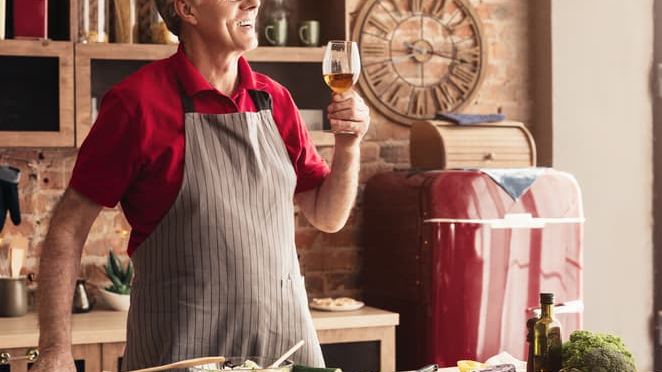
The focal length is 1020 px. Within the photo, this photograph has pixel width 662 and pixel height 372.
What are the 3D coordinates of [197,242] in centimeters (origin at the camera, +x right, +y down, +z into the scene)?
(-31, 13, 235)

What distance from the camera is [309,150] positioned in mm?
2644

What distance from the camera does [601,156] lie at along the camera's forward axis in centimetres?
496

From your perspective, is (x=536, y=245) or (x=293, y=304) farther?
(x=536, y=245)

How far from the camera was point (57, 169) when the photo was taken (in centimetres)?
435

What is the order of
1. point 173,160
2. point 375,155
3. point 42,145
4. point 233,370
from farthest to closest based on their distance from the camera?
point 375,155
point 42,145
point 173,160
point 233,370

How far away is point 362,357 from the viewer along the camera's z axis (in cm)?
414

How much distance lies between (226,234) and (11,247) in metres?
2.12

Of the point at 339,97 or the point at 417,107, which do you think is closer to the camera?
the point at 339,97

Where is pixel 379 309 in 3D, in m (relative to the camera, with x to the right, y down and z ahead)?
(0.21, 0.53, 4.41)

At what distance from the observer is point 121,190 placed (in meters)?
2.30

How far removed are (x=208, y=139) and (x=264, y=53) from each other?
6.32 feet

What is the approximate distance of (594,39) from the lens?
4.93 meters

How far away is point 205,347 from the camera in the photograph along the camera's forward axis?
2339mm

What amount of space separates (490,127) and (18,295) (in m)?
2.10

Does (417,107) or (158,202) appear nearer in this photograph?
(158,202)

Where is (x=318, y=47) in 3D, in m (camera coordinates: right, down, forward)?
(-0.06, -0.60, 4.42)

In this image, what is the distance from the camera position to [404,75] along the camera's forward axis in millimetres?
4806

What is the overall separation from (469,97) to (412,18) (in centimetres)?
46

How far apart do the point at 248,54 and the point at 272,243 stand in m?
1.95

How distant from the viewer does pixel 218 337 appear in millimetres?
2350

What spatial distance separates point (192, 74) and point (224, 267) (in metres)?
0.47

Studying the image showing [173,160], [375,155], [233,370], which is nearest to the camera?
[233,370]
